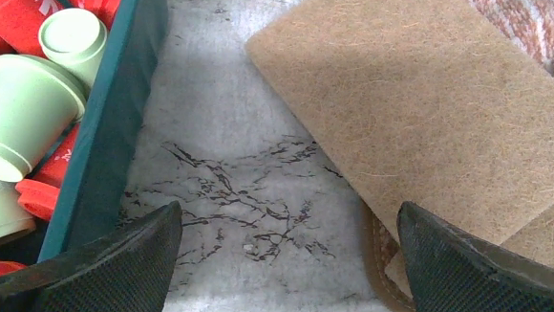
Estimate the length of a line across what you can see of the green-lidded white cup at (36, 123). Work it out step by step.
Real span ≈ 4.0 cm
Endpoints: (36, 57), (36, 164)
Apparent span = 164 - 57 = 107 px
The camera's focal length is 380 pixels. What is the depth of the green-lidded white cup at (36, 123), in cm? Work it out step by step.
Depth = focal length * real span / apparent span = 380 * 4.0 / 107 = 14.2 cm
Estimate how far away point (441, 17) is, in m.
0.18
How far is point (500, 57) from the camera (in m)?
0.17
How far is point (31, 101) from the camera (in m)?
0.14
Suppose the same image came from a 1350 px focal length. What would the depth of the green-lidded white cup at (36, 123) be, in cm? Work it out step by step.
Depth = focal length * real span / apparent span = 1350 * 4.0 / 107 = 50.5 cm
